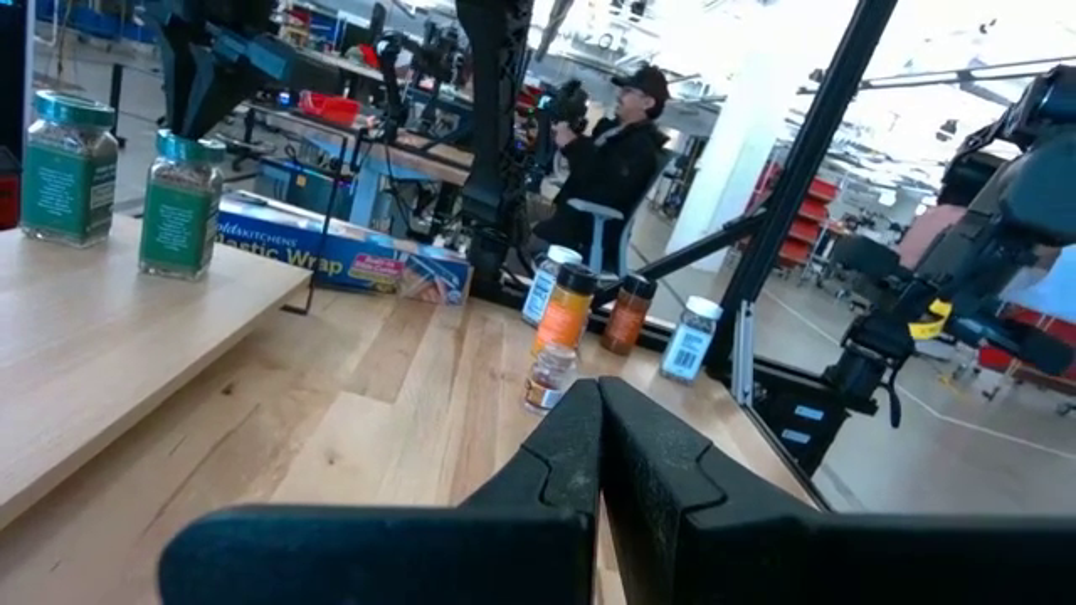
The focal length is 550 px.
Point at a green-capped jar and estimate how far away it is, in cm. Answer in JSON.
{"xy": [73, 150], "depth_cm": 38.8}
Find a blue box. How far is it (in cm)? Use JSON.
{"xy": [372, 261], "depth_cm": 64.6}
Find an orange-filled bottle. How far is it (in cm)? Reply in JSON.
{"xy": [565, 316], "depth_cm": 61.4}
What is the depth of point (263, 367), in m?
0.435
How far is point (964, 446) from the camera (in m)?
3.017
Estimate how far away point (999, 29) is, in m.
3.588
